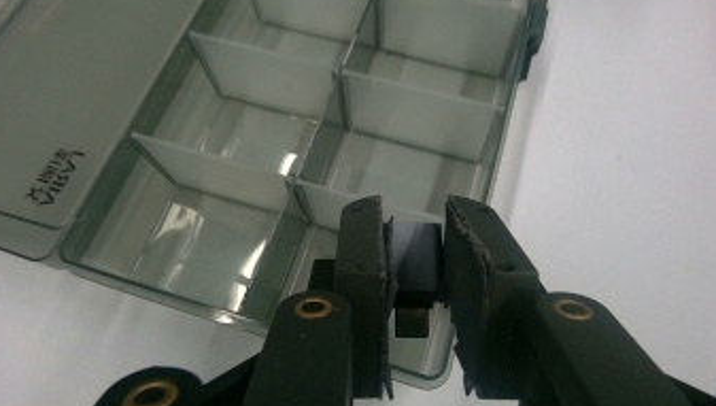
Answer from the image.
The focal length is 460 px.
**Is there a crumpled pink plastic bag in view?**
No.

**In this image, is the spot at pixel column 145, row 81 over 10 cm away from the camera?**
Yes.

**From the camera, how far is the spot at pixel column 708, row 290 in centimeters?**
18.0 cm.

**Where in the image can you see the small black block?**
column 413, row 260

